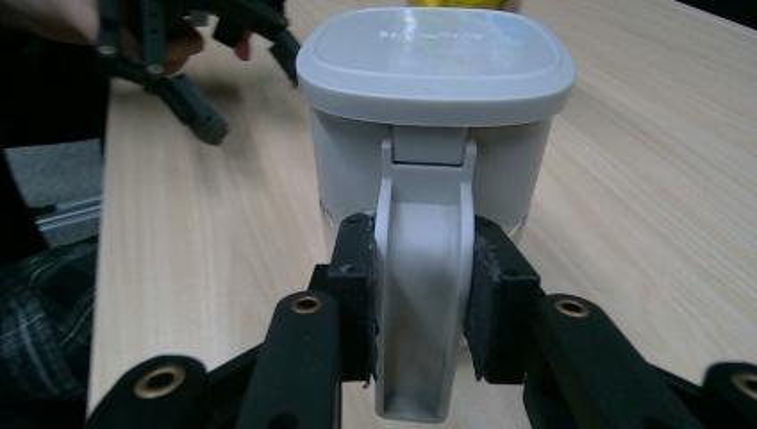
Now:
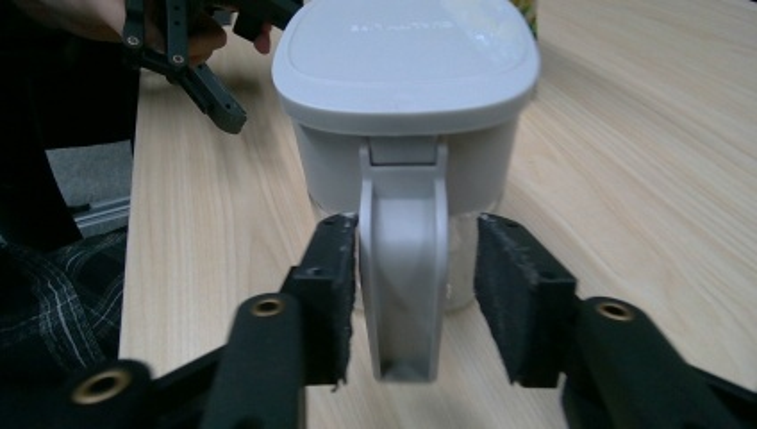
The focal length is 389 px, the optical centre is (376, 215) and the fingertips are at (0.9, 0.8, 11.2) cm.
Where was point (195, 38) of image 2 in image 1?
[171, 43]
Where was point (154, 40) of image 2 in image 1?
[129, 47]
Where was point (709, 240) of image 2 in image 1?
[683, 254]
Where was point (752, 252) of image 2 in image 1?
[723, 266]
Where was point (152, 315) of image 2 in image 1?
[127, 338]
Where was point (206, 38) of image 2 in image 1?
[182, 43]
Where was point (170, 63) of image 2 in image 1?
[147, 73]
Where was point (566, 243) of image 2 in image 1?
[548, 258]
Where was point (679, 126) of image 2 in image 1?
[654, 139]
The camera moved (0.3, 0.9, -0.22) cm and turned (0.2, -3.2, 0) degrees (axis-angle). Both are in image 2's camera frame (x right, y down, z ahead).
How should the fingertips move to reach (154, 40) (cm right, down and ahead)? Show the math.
Match in image 1: (129, 47)
Lens distortion: small
Corrected for the turn = (129, 47) rotated by (-0.2, 3.2, 0) degrees = (159, 54)
Parallax in y = 54 - 40 = 14 px
Pixels from centre = 54 - 215 = -161 px
Depth = (focal length * move down - pixels from centre * move ahead) / parallax = (389 * 0.9 - (-161) * (-0.22)) / 14 = (350.1 - 35.42) / 14 = 314.68 / 14 = 22.5 cm
Right of the camera ≈ -13.0 cm
Down from the camera ≈ -10.3 cm
Offset = (right, down, depth) - fingertips = (-13.0, -10.3, 22.5) - (0.9, 0.8, 11.2) = (-13.9, -11.1, 11.3) cm
Is that point where the fingertips would close? no
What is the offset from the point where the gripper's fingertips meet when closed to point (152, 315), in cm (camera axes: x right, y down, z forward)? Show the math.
Match in image 1: (127, 338)
Lens distortion: small
Corrected for the turn = (127, 338) rotated by (-0.2, 3.2, 0) degrees = (156, 335)
Parallax in y = 335 - 315 = 20 px
Pixels from centre = 335 - 215 = 120 px
Depth = (focal length * move down - pixels from centre * move ahead) / parallax = (389 * 0.9 - 120 * (-0.22)) / 20 = (350.1 - (-26.4)) / 20 = 376.5 / 20 = 18.8 cm
Right of the camera ≈ -11.0 cm
Down from the camera ≈ 4.9 cm
Offset = (right, down, depth) - fingertips = (-11.0, 4.9, 18.8) - (0.9, 0.8, 11.2) = (-11.9, 4.1, 7.6) cm
Is that point where the fingertips would close? no
